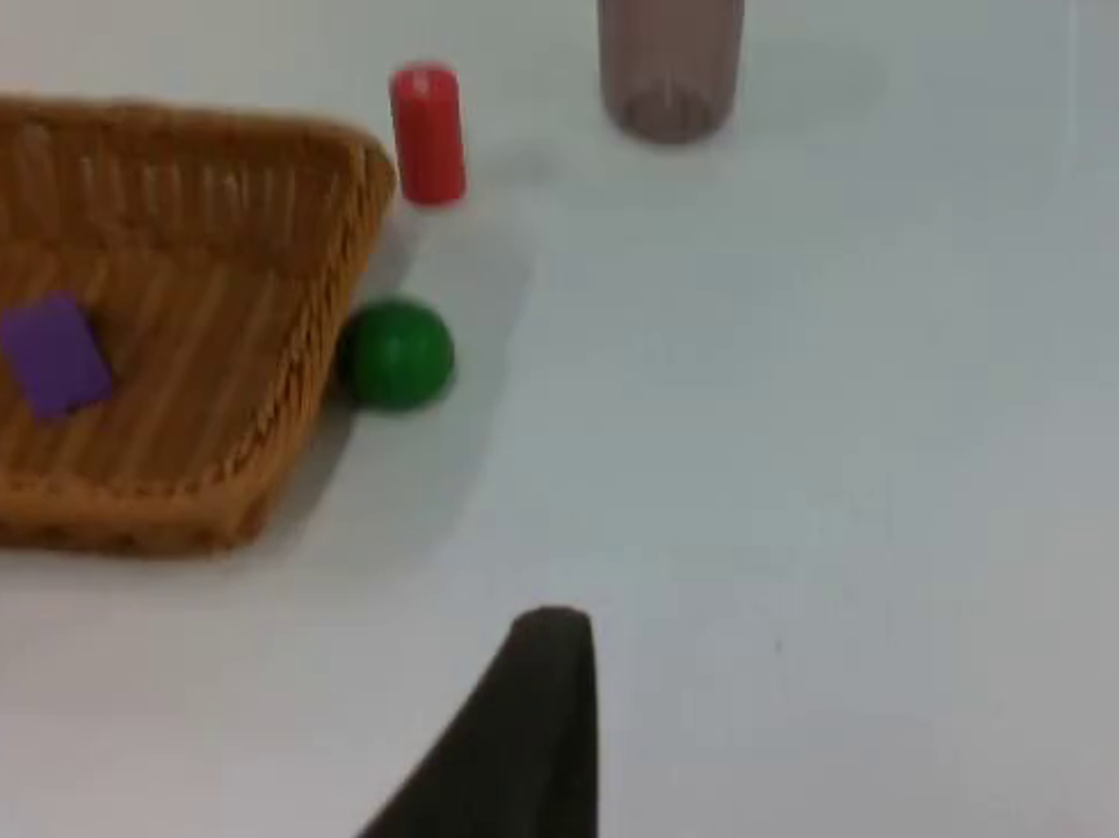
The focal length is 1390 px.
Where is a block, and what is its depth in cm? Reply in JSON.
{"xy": [49, 357], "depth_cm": 51.7}
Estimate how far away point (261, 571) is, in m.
0.478
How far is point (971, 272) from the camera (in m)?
0.600
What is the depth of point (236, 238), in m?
0.580
